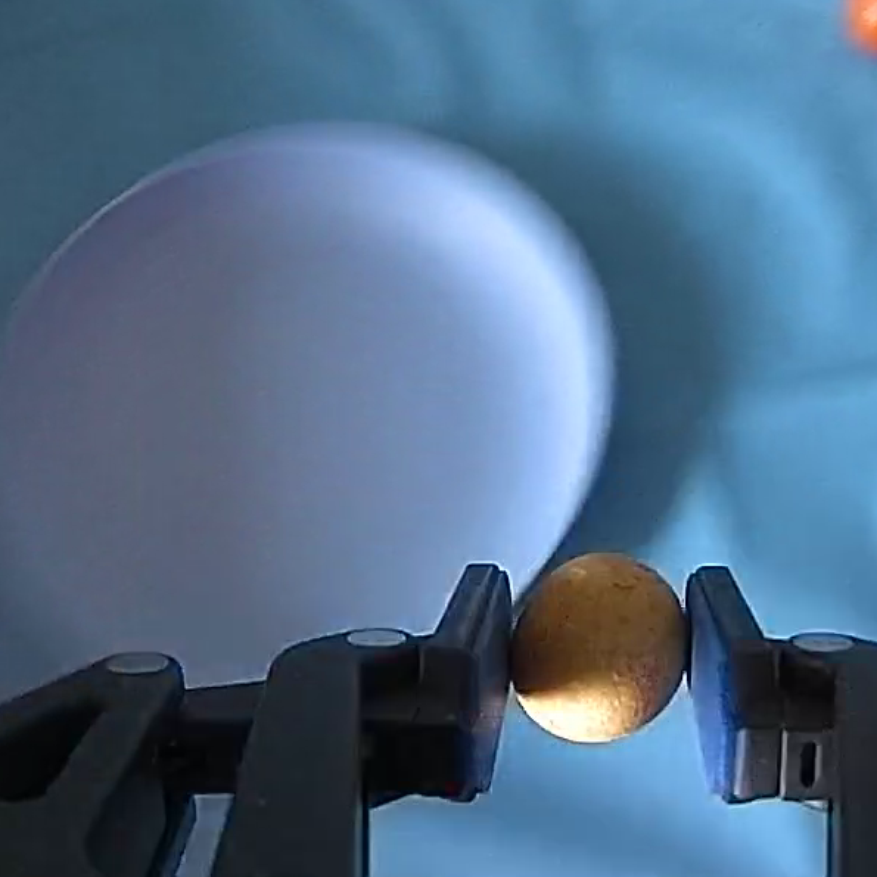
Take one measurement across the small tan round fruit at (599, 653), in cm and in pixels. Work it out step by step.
Real size ~ 2.4 cm
Opposite edges: (599, 553), (599, 743)
Size in pixels = 743 - 553 = 190 px
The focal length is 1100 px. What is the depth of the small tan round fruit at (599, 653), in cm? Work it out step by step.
Depth = focal length * real size / size in pixels = 1100 * 2.4 / 190 = 13.9 cm
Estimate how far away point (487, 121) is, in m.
0.413
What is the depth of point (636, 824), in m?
0.283
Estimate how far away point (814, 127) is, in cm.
41.2
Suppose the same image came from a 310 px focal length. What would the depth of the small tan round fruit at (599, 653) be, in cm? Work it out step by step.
Depth = focal length * real size / size in pixels = 310 * 2.4 / 190 = 3.9 cm
